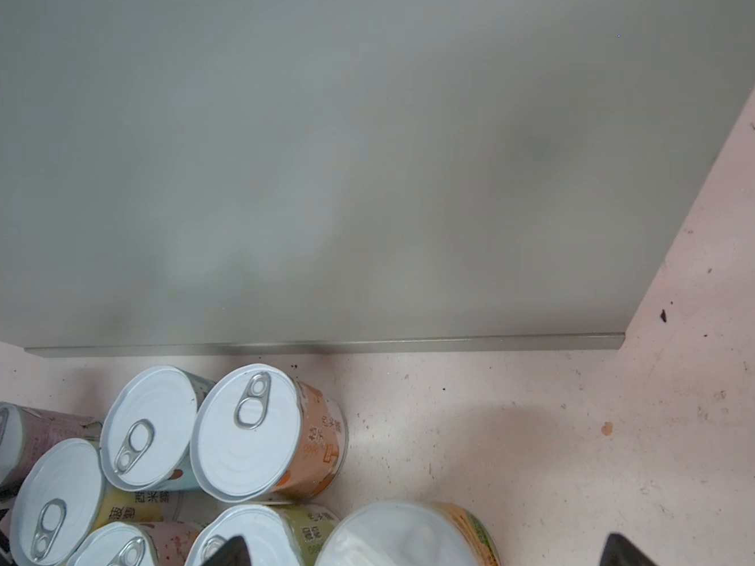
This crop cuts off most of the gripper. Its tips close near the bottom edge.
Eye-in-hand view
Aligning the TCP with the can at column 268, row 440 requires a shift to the left.
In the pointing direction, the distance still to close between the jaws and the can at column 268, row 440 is 112 mm.
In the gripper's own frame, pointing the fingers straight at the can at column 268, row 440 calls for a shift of 84 mm left and 61 mm down.
